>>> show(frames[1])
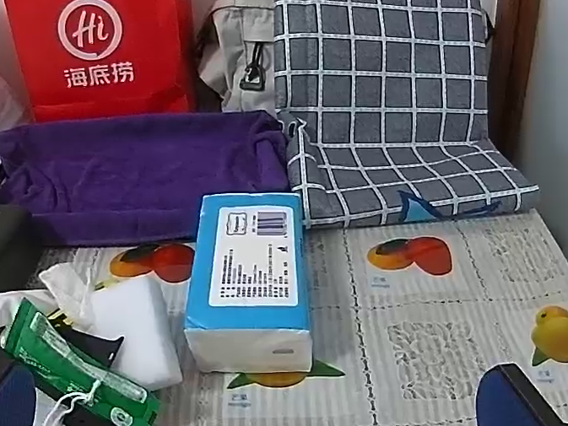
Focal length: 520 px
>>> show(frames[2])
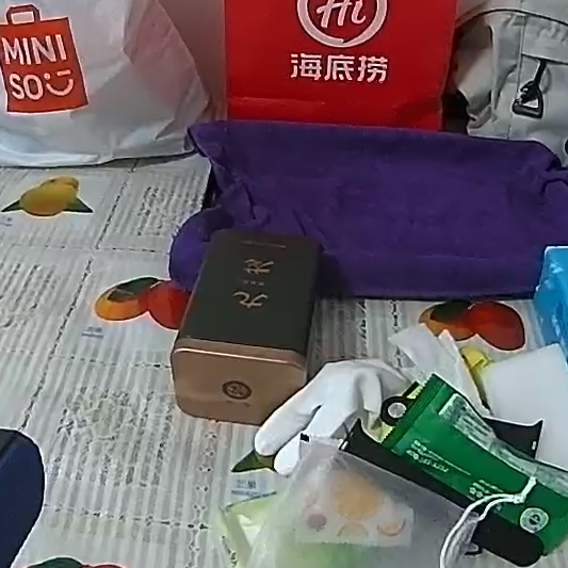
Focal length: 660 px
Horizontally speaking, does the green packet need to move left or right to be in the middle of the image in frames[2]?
Left.
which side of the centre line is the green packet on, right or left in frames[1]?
Left.
